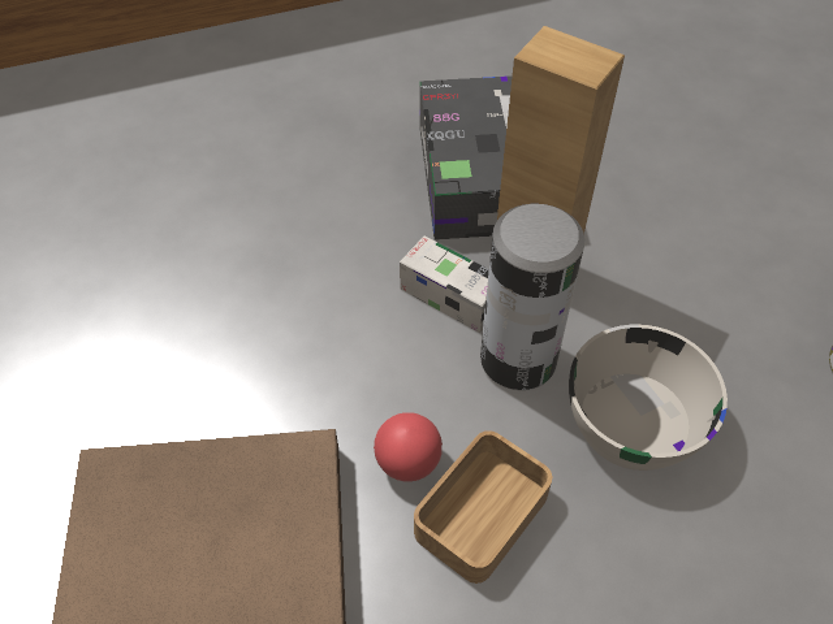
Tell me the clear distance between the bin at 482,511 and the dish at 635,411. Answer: 1.3 in.
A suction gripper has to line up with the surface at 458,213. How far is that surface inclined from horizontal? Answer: 90°.
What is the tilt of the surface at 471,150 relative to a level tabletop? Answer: 0°.
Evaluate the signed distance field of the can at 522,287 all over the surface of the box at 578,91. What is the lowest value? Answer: 1.4 in.
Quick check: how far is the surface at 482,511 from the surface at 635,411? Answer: 5.0 in.
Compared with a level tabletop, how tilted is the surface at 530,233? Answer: 0°.
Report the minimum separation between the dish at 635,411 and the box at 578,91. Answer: 2.4 in.
